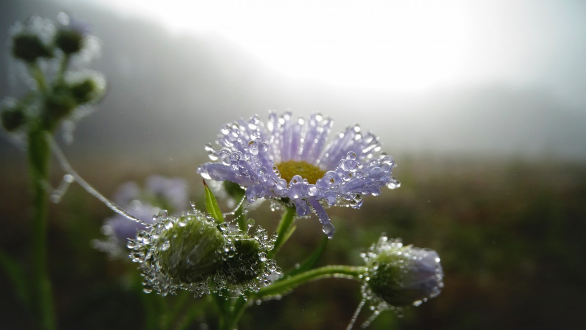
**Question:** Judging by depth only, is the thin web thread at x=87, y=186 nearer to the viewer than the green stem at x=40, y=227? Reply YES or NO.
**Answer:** YES

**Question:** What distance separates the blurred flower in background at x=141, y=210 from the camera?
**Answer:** Estimated at 8.1 centimetres.

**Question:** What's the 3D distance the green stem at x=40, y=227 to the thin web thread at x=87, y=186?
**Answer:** 2.8 centimetres

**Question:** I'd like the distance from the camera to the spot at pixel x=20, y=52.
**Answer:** 7.3 centimetres or so.

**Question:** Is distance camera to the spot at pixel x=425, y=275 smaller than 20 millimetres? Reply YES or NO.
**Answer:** NO

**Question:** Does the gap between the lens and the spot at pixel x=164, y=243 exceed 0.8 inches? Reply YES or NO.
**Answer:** YES

